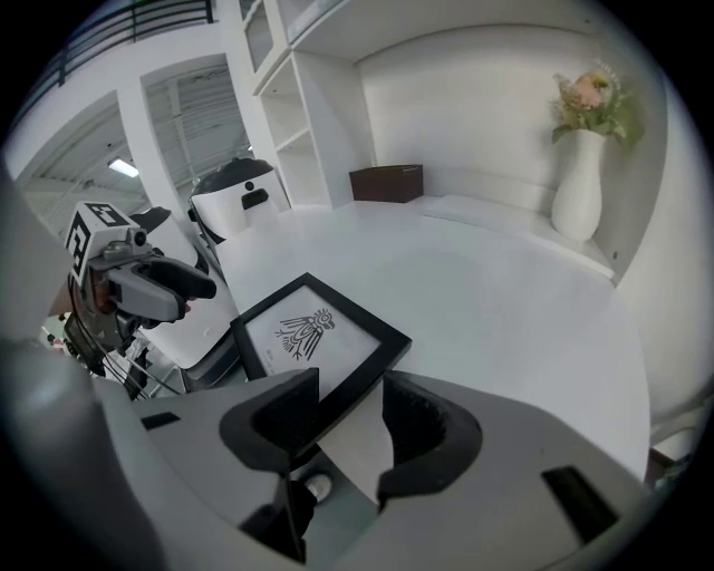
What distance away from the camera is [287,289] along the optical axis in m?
0.187

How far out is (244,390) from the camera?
0.220 ft

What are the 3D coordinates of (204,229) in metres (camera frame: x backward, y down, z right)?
(-0.781, -0.352, -0.899)

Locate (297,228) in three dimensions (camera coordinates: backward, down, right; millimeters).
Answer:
(-444, -167, -162)

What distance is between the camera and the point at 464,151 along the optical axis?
33.3cm

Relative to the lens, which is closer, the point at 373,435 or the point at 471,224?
the point at 373,435

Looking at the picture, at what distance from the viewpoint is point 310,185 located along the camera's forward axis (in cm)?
67.2

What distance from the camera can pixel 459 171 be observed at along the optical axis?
372 millimetres

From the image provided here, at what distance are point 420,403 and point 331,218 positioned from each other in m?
0.464

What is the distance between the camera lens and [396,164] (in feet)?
1.621

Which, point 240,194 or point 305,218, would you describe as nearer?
point 305,218

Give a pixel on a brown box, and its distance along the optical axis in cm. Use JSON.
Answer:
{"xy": [386, 182], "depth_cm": 42.6}

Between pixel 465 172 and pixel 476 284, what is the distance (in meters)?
0.401

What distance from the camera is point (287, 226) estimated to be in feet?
1.567

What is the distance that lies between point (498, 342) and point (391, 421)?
114mm

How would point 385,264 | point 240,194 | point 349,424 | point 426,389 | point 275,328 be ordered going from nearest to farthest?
point 426,389
point 349,424
point 275,328
point 385,264
point 240,194

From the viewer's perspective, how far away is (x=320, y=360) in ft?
0.431

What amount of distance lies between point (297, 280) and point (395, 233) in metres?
0.201
